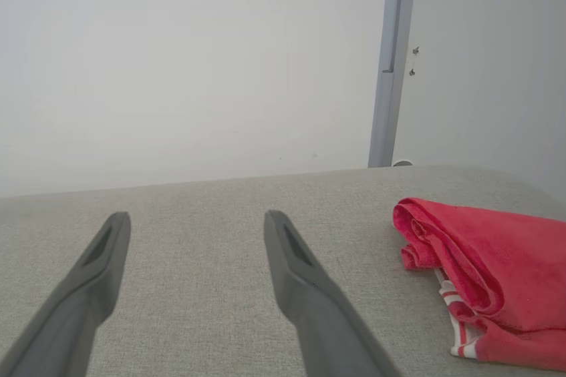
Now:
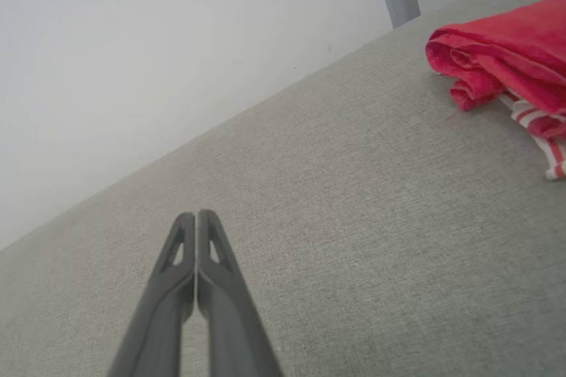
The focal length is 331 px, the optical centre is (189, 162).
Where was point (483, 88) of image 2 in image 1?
[427, 261]
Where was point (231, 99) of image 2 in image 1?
[214, 160]
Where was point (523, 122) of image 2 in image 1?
[446, 299]
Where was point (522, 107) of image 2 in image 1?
[449, 287]
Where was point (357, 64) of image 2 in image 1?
[334, 187]
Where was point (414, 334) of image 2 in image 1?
out of view
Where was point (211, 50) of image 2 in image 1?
[215, 113]
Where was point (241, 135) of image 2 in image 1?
[219, 204]
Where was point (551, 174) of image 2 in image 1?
[454, 351]
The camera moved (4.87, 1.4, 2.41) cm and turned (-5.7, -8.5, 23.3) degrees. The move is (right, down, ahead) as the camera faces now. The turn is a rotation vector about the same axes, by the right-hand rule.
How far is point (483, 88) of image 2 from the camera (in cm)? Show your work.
In image 1: (427, 261)
Lens distortion: too large to triangulate
Estimated depth ≈ 21.4 cm
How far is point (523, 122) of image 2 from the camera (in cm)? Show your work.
In image 1: (446, 299)
Lens distortion: too large to triangulate
Estimated depth ≈ 19.8 cm
